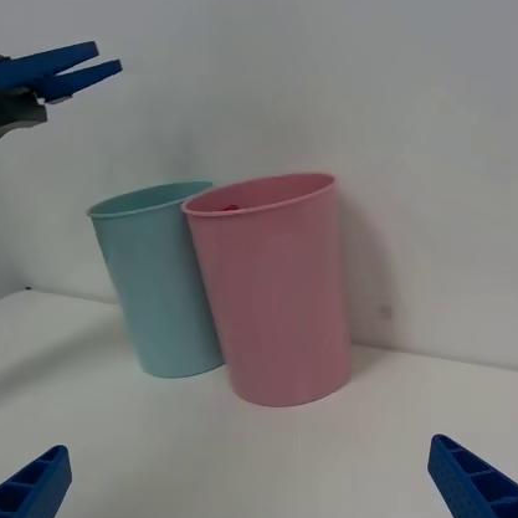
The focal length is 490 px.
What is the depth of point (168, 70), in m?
0.626
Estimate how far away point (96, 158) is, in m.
0.789
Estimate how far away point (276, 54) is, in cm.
53.2
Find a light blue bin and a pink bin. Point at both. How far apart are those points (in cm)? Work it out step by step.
Light blue bin: at (147, 247), depth ≈ 54.9 cm
Pink bin: at (271, 270), depth ≈ 46.0 cm
Difference across the image ≈ 13.9 cm
Depth difference = 54.9 - 46.0 = 8.9 cm
Distance = √(difference across the image² + depth difference²) = √(13.9² + 8.9²) = 16.5 cm
